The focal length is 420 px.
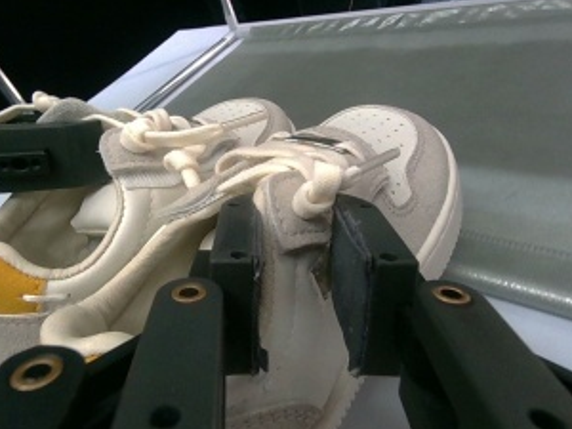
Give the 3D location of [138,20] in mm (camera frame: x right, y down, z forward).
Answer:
(-451, -594, 1225)

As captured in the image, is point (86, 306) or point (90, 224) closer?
point (86, 306)

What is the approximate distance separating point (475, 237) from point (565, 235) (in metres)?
0.033

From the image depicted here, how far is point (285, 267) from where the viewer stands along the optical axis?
0.301 feet

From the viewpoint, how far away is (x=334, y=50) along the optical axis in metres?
0.378

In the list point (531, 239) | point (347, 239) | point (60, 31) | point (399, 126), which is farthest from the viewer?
point (60, 31)

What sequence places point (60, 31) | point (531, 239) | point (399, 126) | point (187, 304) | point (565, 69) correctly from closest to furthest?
point (187, 304) → point (399, 126) → point (531, 239) → point (565, 69) → point (60, 31)

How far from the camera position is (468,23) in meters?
0.338

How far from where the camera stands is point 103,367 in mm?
61

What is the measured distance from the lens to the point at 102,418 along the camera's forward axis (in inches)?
2.30

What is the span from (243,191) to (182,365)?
56mm

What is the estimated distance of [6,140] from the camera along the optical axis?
0.134 metres

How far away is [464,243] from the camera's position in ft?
0.627

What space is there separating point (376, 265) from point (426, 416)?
25mm

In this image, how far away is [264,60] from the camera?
0.412 metres

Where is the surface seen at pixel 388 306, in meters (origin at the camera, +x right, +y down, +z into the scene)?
(0.018, 0.016, 0.075)

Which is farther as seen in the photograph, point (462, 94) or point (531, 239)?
point (462, 94)

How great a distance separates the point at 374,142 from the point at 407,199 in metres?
0.028

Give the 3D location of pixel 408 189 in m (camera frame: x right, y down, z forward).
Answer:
(0.039, -0.008, 0.135)

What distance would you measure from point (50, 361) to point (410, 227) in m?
0.104

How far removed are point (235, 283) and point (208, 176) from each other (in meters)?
0.052

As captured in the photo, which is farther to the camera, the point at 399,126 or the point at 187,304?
the point at 399,126

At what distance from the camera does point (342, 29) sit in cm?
40.6
